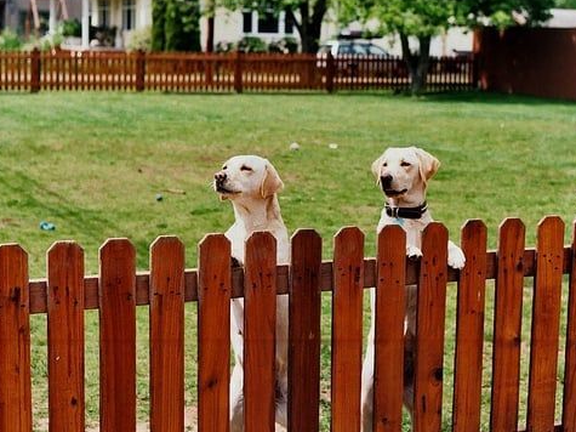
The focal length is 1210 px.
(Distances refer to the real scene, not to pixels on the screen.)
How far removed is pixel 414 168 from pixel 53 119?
46.2 ft

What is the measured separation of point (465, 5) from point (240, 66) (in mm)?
5411

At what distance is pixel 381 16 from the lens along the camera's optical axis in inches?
1059

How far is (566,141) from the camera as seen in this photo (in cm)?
1722

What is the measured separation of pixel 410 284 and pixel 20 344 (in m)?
1.37

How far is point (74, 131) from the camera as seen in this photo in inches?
650

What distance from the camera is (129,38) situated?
48.2 metres

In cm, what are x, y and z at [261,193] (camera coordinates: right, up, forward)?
(-10, 8, 453)

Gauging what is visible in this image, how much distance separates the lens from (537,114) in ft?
73.4

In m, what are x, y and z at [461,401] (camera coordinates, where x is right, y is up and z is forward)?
(0.63, -0.67, 4.37)

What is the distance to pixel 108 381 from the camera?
12.1 feet

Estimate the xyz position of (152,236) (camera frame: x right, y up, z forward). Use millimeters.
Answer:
(-1116, -164, 9950)

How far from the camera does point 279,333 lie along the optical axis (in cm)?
442

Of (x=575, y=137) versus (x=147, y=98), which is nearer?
(x=575, y=137)

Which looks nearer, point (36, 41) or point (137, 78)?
point (137, 78)

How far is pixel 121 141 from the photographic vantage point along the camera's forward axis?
51.4 ft

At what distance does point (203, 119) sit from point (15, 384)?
625 inches

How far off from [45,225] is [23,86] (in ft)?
57.0

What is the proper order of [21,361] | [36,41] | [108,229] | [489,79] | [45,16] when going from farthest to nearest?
[45,16] > [36,41] > [489,79] > [108,229] > [21,361]

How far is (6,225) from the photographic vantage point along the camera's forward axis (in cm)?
1004

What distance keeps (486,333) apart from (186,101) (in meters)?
17.6

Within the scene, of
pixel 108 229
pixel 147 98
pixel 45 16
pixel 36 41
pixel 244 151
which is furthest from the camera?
pixel 45 16

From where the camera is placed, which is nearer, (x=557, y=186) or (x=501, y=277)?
(x=501, y=277)
